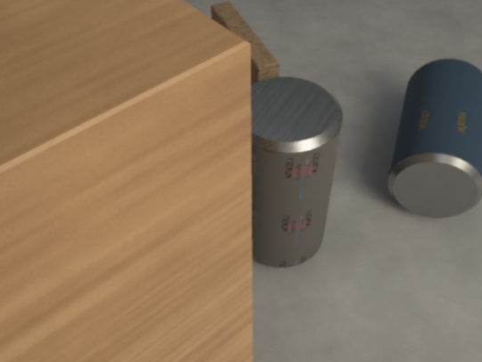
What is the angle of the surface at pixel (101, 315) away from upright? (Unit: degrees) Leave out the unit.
0
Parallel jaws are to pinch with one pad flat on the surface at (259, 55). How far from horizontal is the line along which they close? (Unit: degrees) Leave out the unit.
90
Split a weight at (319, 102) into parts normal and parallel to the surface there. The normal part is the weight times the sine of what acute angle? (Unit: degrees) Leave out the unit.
90
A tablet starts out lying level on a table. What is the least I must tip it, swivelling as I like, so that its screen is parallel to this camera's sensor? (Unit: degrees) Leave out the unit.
42
